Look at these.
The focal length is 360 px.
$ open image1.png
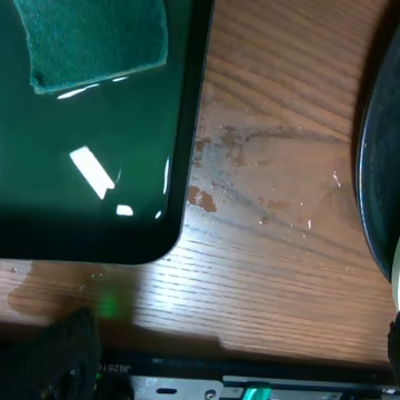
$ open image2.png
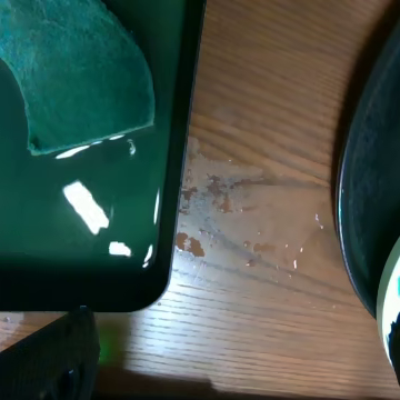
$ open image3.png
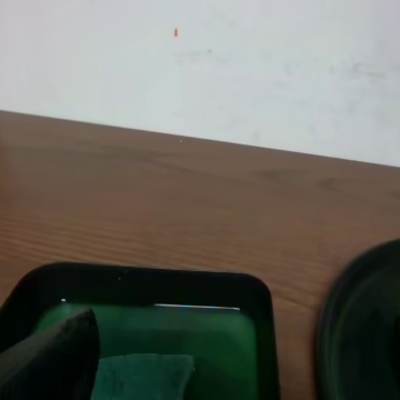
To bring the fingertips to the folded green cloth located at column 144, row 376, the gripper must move 6.6 centimetres left, 13.8 centimetres down and 9.2 centimetres forward.
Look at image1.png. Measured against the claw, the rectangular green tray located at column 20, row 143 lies left.
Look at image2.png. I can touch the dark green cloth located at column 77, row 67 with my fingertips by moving 8.1 centimetres left, 5.4 centimetres up and 11.4 centimetres forward.
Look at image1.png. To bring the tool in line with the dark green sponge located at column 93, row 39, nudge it left.
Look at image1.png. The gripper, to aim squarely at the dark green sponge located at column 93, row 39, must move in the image up.
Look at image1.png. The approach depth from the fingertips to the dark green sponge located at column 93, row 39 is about 10.9 centimetres.
